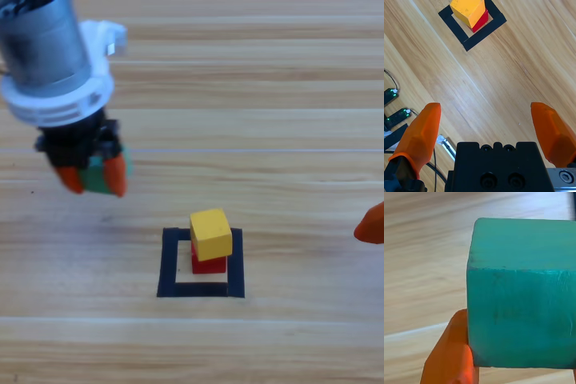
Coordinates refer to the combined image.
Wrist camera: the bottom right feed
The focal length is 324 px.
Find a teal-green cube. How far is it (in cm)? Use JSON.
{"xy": [534, 291], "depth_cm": 10.1}
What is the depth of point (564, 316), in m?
0.11
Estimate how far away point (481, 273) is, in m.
0.10
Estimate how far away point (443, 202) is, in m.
0.24
